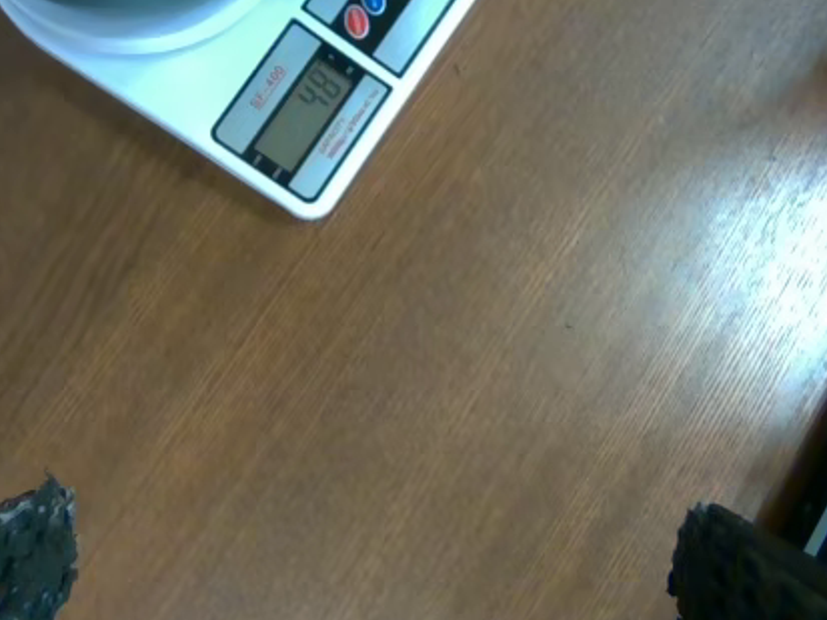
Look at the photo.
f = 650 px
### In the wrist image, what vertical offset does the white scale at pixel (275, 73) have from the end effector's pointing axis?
Move 3.6 cm up.

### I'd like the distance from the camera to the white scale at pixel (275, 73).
Roughly 29.5 cm.

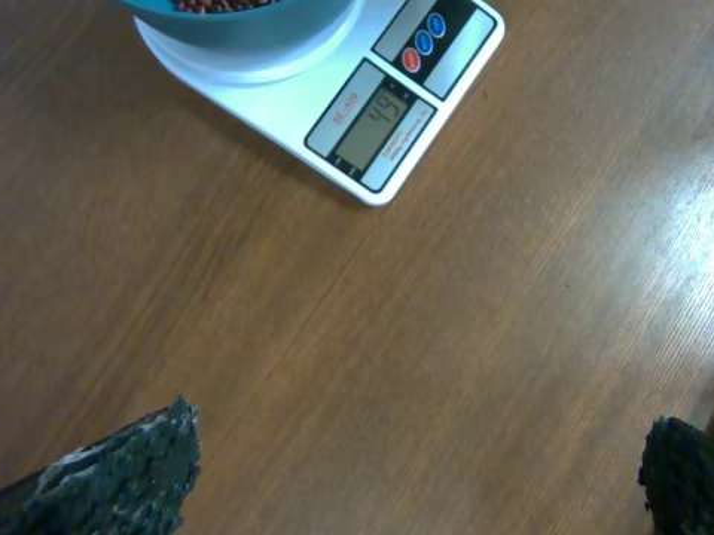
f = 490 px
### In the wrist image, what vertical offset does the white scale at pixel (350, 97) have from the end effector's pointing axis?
Move 3.6 cm up.

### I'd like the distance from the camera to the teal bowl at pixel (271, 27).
Roughly 23.9 cm.

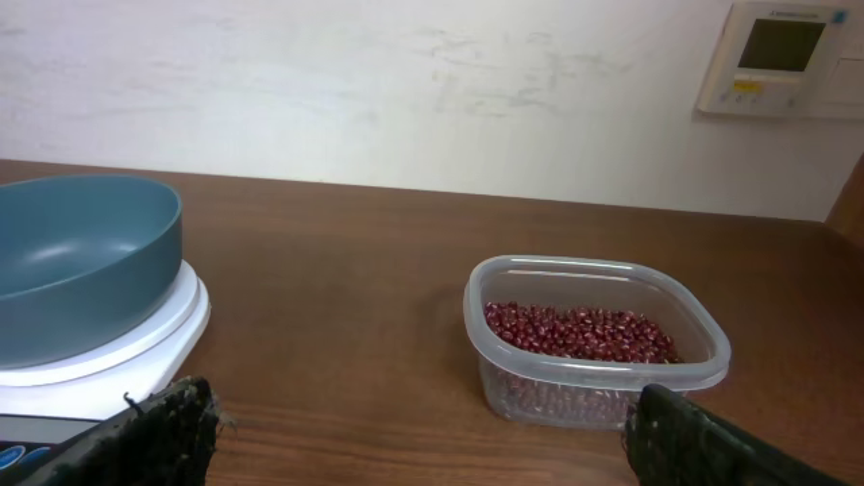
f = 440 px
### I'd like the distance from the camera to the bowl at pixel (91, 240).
Roughly 35.1 cm.

